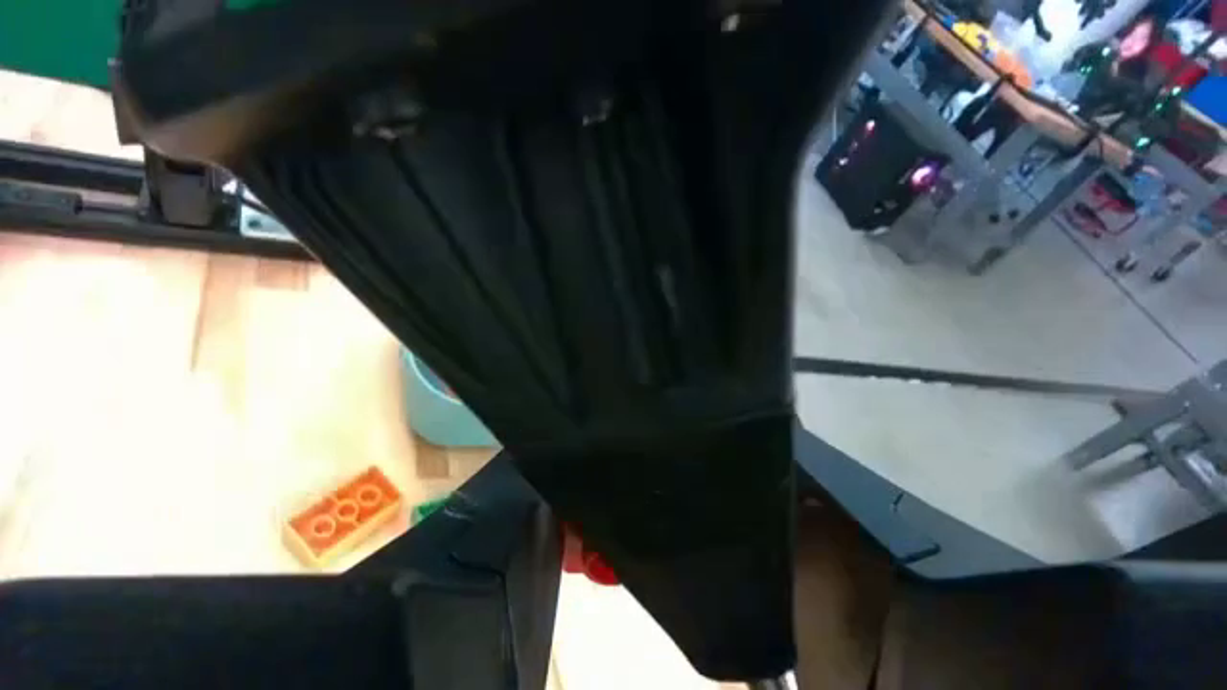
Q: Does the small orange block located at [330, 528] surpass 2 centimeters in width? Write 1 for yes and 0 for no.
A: 1
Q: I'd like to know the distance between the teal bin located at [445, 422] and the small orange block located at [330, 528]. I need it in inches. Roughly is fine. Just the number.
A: 4
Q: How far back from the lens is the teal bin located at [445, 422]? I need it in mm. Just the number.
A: 424
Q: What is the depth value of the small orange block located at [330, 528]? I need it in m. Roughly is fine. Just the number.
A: 0.37
